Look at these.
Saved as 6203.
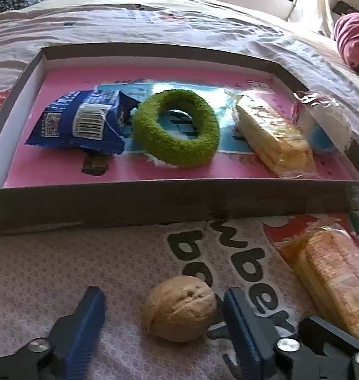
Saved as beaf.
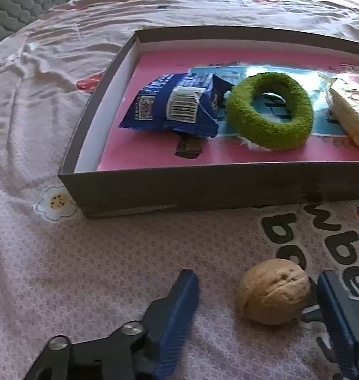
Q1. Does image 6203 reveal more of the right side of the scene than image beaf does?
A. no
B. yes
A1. B

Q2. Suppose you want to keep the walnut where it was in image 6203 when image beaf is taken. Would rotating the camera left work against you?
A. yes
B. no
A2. A

